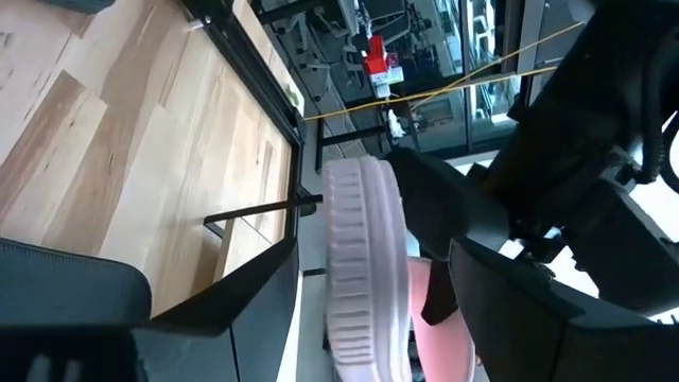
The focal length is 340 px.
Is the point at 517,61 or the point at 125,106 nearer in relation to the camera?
the point at 125,106

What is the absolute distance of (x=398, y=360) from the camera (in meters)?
0.114

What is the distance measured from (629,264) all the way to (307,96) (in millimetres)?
3616

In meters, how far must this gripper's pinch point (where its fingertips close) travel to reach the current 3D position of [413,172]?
0.083

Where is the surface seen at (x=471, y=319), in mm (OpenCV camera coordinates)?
(33, 34, 90)

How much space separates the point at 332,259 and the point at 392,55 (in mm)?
2895

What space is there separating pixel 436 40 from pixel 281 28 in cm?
185.3

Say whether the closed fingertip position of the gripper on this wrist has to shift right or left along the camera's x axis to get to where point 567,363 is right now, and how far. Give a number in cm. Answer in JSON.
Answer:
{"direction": "right", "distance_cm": 2.7}

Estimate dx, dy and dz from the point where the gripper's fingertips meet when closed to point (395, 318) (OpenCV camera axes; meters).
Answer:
(0.005, 0.022, 0.000)

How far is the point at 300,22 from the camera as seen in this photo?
347.9 centimetres

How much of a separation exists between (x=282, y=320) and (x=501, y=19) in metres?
4.328

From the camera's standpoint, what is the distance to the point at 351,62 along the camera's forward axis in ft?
12.294

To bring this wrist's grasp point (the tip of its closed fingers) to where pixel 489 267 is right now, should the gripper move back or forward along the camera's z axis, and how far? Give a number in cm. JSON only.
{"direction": "back", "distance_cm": 2.9}

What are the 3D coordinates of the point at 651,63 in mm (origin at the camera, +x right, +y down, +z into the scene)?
(161, -68, 179)

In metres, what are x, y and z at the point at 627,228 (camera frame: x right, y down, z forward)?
(0.147, 0.019, 0.179)

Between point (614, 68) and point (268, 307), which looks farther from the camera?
point (614, 68)

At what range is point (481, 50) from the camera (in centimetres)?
400.3

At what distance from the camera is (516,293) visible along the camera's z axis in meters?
0.070

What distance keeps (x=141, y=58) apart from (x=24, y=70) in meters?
0.130

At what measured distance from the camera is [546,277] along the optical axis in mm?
75

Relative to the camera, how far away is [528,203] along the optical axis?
208 millimetres

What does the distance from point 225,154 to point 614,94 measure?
0.453 m

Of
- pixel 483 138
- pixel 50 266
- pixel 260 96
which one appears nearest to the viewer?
pixel 50 266

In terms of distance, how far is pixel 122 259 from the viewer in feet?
1.023

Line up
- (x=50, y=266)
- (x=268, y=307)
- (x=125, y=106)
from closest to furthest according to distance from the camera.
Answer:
(x=268, y=307), (x=50, y=266), (x=125, y=106)

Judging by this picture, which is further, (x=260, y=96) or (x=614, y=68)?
(x=260, y=96)

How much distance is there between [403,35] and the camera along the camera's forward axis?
356.5 centimetres
